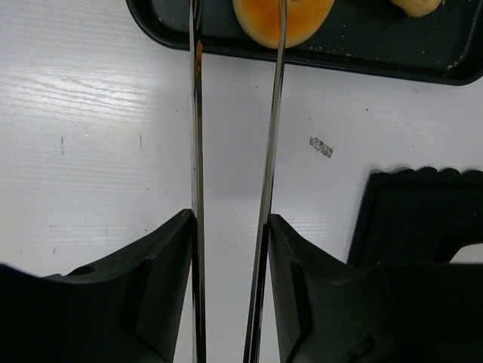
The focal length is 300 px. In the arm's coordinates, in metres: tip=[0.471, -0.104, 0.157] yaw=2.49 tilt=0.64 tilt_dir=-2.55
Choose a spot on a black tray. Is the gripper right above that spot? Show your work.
Black tray: pixel (367, 37)
Spot straight below the gripper: (201, 161)
Error right in the image ≈ 0.156 m
Error up in the image ≈ 0.113 m
Image right, in the arm's axes = (cos(yaw), sin(yaw)) = (cos(2.49), sin(2.49)) = (-0.795, 0.606)
Image up, in the arm's axes = (-sin(yaw), cos(yaw)) = (-0.606, -0.795)
Move = error right * image right + error up * image up = 0.156 * (-0.795, 0.606) + 0.113 * (-0.606, -0.795) = (-0.192, 0.005) m
Target = tip + move = (0.471, -0.104) + (-0.192, 0.005) = (0.279, -0.099) m
Distance to move = sqrt((-0.192)^2 + 0.005^2) = 0.192 m
Lined up (within 0.02 m)? 0.192 >= 0.02, so no
